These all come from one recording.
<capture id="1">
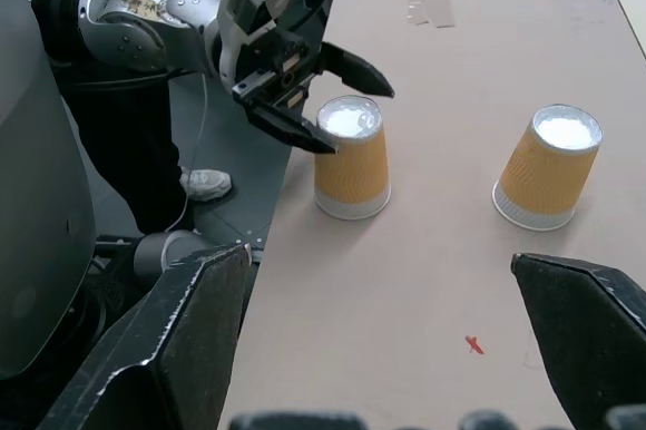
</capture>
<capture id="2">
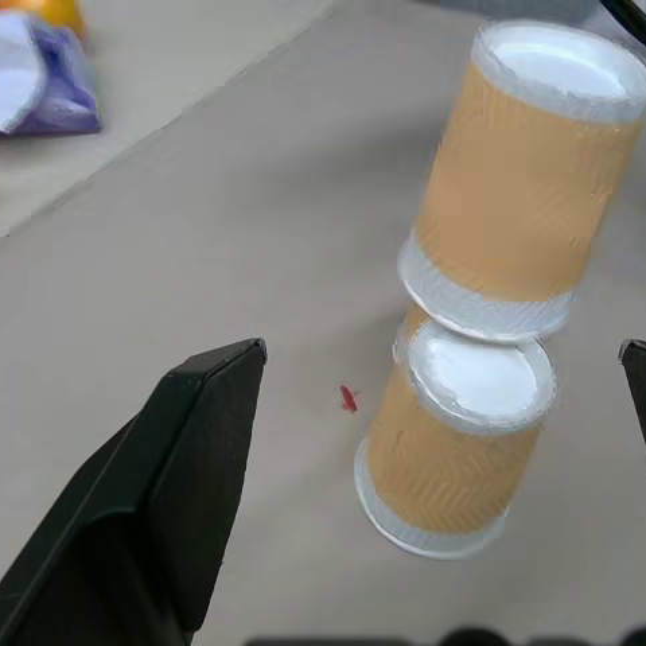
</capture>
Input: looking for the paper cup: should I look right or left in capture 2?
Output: right
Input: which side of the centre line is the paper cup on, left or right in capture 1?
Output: right
